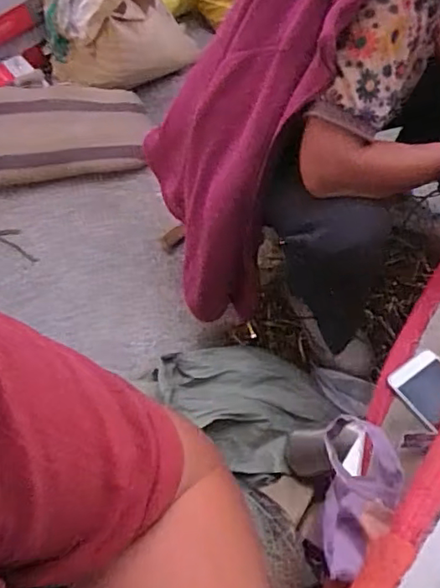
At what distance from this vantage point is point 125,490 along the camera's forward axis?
1.017 ft

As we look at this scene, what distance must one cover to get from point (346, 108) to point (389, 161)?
0.309 ft

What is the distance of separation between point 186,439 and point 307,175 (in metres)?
0.432

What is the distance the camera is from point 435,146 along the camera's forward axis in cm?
72.5

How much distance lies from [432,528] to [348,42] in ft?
1.718

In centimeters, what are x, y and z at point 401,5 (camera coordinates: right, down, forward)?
(20.6, -32.9, 62.3)

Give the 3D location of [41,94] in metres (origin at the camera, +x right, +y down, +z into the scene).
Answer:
(-0.444, -0.499, 1.451)

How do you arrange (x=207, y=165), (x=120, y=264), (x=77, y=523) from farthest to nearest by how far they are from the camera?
(x=120, y=264) > (x=207, y=165) > (x=77, y=523)

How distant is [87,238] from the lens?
138.4 cm

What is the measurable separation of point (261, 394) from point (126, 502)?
71.7 cm

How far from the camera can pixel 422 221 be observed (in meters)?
1.226

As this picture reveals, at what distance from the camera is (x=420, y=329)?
683 mm

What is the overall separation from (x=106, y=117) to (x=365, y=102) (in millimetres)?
907

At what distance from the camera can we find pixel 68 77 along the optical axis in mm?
1559

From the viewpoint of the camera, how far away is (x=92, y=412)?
316mm

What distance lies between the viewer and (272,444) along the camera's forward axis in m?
0.988

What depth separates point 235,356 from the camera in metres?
1.057

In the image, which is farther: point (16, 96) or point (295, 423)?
point (16, 96)

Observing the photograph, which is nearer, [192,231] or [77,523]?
[77,523]

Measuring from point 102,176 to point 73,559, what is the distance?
123.3cm

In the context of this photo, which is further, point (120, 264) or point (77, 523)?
point (120, 264)

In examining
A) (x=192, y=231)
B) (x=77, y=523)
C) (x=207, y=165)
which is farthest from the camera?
(x=192, y=231)

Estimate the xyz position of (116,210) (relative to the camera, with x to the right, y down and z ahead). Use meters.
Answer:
(-0.245, -0.201, 1.405)
